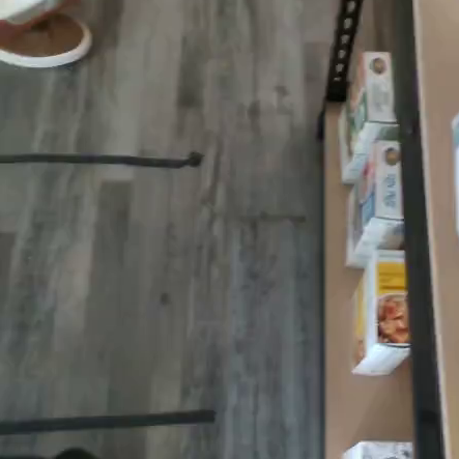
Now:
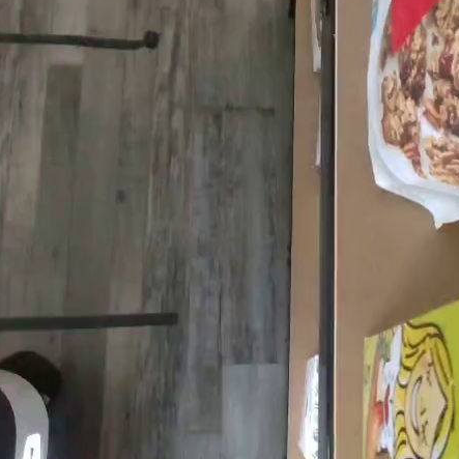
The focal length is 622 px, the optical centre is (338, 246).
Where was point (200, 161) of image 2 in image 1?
[237, 265]
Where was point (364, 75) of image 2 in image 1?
[449, 177]
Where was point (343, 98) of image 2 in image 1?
[434, 194]
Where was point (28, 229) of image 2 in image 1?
[76, 331]
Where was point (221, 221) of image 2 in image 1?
[256, 320]
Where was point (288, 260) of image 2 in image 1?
[320, 357]
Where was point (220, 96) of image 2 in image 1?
[256, 207]
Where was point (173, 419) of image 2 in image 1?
out of view
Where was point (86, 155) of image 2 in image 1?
[133, 262]
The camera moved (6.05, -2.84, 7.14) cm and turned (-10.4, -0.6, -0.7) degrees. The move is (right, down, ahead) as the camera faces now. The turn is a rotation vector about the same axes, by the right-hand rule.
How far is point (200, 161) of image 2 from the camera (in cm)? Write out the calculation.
Same point in image 1: (237, 265)
Lens distortion: small
Without the rotation = (237, 265) rotated by (10.4, 0.6, 0.7) degrees = (243, 150)
Parallax in x = 243 − 200 = 43 px
Pixels from centre = 243 − 338 = -95 px
Depth = (focal length × move right − pixels from centre × move ahead) / parallax = (622 × 6.05 − (-95) × 7.14) / 43 = (3763.1 − (-678.3)) / 43 = 4441.4 / 43 = 103.3 cm
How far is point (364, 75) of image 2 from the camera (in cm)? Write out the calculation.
Same point in image 1: (449, 177)
Lens distortion: small
Without the rotation = (449, 177) rotated by (10.4, 0.6, 0.7) degrees = (462, 60)
Parallax in x = 462 − 364 = 98 px
Pixels from centre = 462 − 338 = 124 px
Depth = (focal length × move right − pixels from centre × move ahead) / parallax = (622 × 6.05 − 124 × 7.14) / 98 = (3763.1 − 885.36) / 98 = 2877.74 / 98 = 29.4 cm
